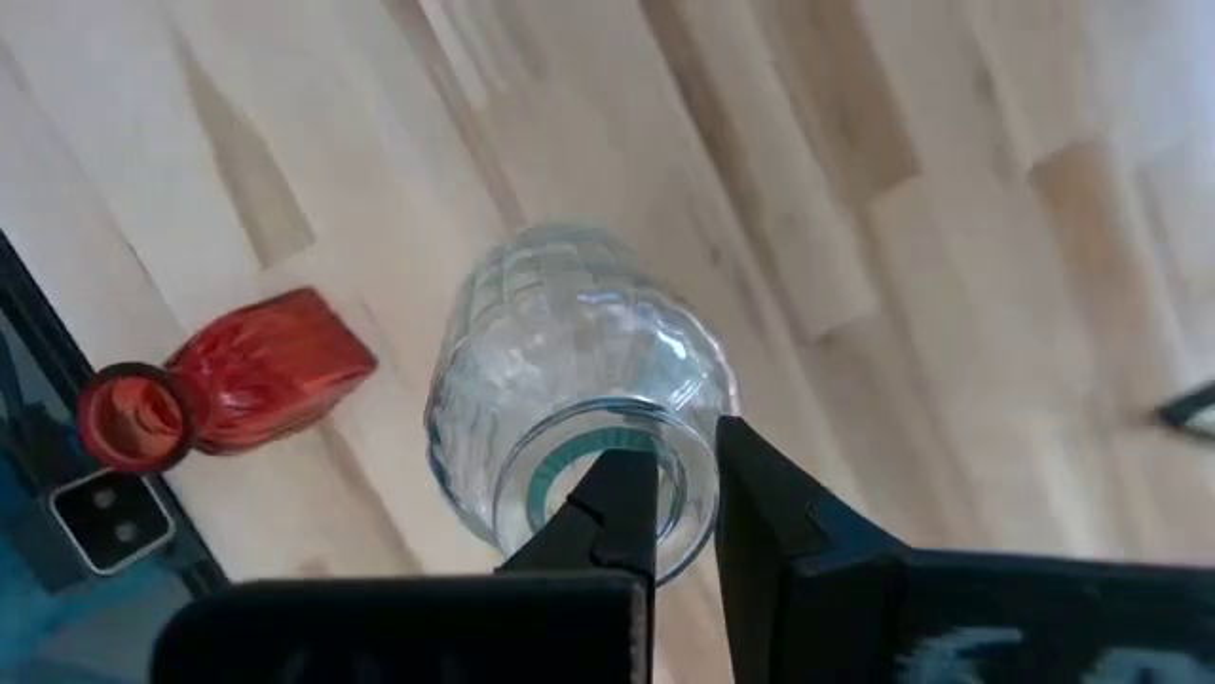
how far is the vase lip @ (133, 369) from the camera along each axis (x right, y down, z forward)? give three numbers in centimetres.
(-15.6, 0.9, 19.7)
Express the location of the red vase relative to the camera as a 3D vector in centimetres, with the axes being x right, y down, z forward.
(-13.9, 1.0, 24.2)
